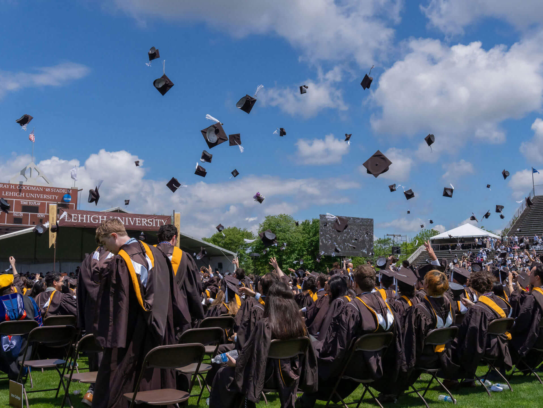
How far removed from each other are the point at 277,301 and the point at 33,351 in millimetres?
4661

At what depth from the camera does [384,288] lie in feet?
21.0

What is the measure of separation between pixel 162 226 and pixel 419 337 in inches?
115

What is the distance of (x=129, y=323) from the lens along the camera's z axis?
3.89m

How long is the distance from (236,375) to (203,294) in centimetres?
549

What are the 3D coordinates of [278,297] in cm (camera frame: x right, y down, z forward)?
(6, 75, 402)

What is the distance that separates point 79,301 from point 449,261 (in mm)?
31641

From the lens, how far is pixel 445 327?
5.22m

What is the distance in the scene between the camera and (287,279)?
714cm

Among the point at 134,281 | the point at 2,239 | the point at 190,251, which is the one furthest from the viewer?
the point at 190,251

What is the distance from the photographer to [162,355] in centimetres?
369

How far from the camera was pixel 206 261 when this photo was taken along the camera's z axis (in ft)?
112

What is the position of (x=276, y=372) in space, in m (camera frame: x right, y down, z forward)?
(0.04, 1.36, 4.03)

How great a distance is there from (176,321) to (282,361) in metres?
1.06

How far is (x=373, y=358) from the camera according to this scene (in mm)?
4708

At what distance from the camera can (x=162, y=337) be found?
3899mm

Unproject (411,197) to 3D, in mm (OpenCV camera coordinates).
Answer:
(5457, -237, 19497)

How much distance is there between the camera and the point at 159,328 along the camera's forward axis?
3899mm

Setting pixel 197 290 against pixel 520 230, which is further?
pixel 520 230

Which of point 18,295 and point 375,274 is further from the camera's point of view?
point 18,295

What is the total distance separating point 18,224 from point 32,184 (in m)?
7.04

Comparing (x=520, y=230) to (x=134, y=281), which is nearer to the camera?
(x=134, y=281)

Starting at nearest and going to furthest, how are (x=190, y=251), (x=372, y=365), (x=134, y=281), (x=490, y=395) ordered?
1. (x=134, y=281)
2. (x=372, y=365)
3. (x=490, y=395)
4. (x=190, y=251)
